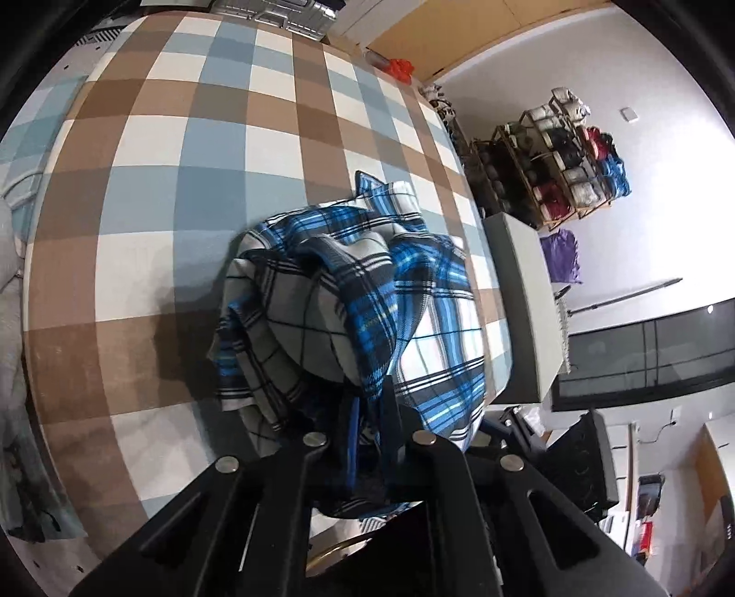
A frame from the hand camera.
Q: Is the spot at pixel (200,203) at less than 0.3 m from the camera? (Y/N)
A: Y
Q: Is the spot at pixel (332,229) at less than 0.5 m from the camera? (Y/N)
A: Y
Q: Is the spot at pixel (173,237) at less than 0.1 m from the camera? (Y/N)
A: N
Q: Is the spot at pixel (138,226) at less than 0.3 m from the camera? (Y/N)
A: Y
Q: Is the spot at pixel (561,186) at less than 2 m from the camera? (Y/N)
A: Y
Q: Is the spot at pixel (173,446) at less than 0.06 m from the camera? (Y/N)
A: N
